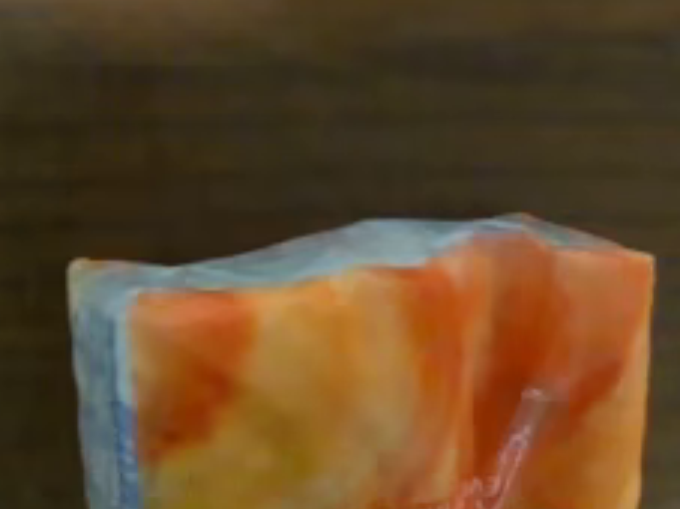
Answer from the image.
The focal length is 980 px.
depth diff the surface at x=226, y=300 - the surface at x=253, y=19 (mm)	-25
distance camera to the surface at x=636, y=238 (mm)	117
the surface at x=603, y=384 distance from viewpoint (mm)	95
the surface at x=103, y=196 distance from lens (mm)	100
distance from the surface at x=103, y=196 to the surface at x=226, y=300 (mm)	30
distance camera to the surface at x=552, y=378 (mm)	93
